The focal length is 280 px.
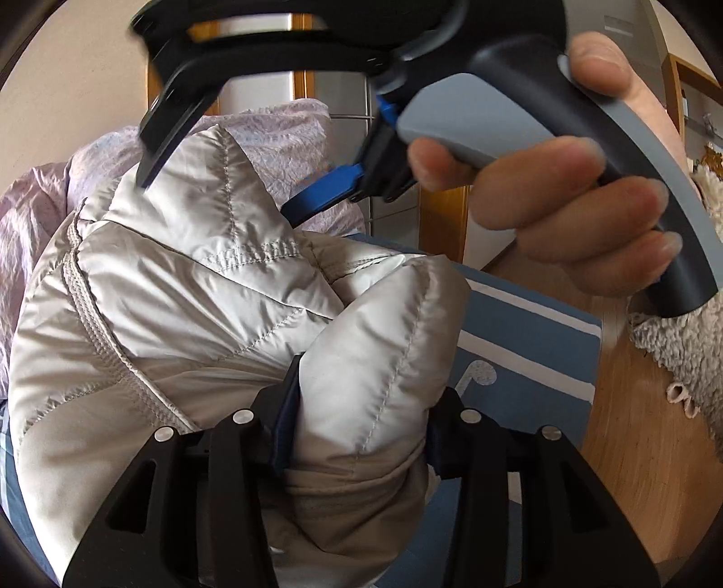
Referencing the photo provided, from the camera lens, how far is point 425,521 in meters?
0.137

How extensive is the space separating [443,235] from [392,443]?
156.7 centimetres

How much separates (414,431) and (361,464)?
2.0 cm

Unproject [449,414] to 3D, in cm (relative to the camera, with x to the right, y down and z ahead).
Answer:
(3.0, 3.9, 8.2)

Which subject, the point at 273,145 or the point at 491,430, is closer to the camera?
the point at 491,430

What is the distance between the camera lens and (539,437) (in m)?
0.062

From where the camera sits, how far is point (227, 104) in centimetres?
48.7

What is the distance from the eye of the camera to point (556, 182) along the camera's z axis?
0.155ft

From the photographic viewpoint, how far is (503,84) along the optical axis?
5.1 cm

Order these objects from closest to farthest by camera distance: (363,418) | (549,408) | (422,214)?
1. (363,418)
2. (549,408)
3. (422,214)

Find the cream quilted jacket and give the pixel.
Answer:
(190, 288)

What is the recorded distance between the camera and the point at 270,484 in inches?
2.58

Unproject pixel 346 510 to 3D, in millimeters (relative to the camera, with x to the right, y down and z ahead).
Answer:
(-4, 67, 67)

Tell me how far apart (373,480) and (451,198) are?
1.514 metres

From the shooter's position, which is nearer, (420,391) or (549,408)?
(420,391)

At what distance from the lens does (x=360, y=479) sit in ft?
0.228

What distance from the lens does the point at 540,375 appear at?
240 millimetres

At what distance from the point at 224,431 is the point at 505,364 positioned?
10.91 inches
